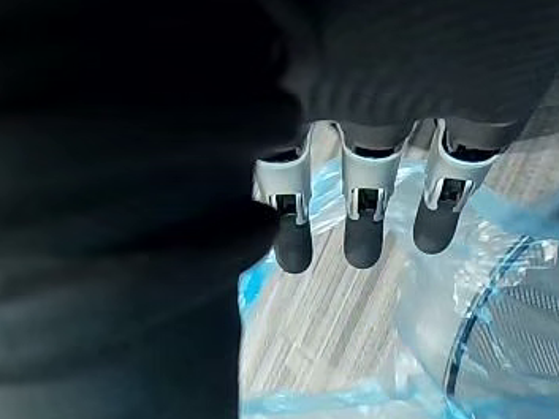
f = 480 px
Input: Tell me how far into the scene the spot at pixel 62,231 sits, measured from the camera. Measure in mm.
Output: 51
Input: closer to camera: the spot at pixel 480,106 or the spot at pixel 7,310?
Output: spot at pixel 7,310
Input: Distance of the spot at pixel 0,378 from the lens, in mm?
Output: 55
